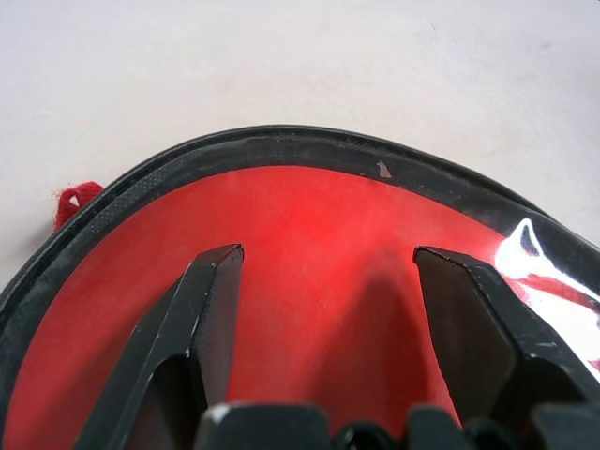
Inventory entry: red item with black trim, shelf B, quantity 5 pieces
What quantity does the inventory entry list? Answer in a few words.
5 pieces
For this image, determine the depth of point (524,221). [millimetres] No need to be exact.
About 128 mm from the camera.
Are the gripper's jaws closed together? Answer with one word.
No
Find the depth of the red fabric at (319,226). [millimetres] No need to be exact.
125 mm.
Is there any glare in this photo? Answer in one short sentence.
Yes, there is a bright white glare on the shiny surface at the right side.
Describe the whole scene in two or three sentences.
Two black gripper jaws are held open over a red, rounded item with a black border. The item lies on a plain, pale surface, and a small red loop sticks out from behind its left edge. Part of the item on the right looks shiny and reflects bright light.
